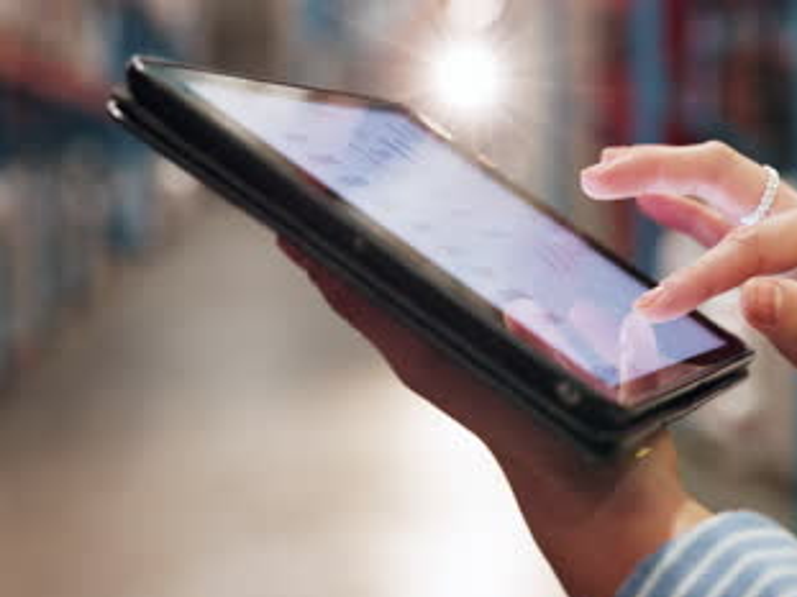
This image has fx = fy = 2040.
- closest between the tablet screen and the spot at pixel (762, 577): The spot at pixel (762, 577).
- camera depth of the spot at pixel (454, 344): 64.0 centimetres.
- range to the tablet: 69.0 centimetres.
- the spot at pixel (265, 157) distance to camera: 67.3 centimetres.
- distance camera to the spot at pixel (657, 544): 64.1 centimetres.
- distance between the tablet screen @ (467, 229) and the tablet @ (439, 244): 4.6 centimetres.
